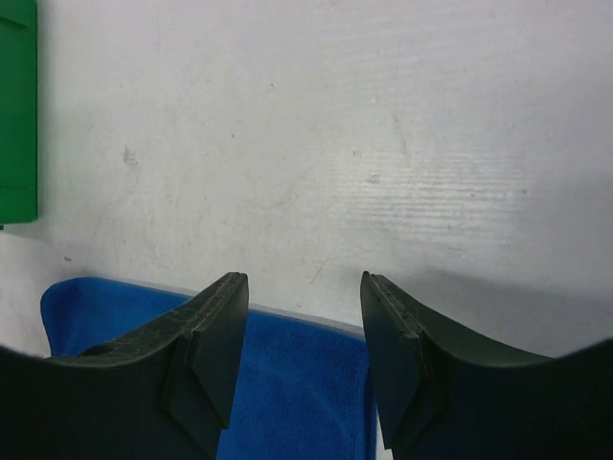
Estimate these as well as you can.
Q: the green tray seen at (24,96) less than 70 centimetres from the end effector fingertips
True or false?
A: true
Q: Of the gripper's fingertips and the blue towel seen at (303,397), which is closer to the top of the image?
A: the gripper's fingertips
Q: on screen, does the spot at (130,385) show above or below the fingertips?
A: below
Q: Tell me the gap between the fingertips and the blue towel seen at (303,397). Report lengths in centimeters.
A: 9.8 centimetres
